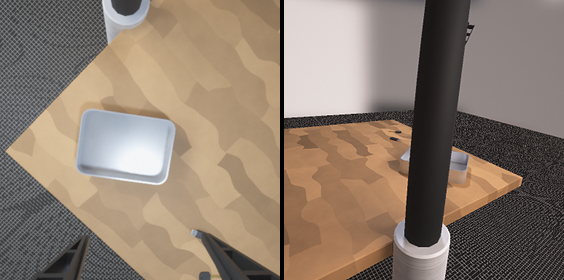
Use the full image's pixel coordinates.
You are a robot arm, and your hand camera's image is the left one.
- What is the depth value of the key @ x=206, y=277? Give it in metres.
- 0.461 m.
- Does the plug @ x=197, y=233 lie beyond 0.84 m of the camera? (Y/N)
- N.
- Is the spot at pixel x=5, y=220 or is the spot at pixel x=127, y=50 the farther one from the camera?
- The spot at pixel x=5, y=220.
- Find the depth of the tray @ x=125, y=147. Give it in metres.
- 0.409 m.
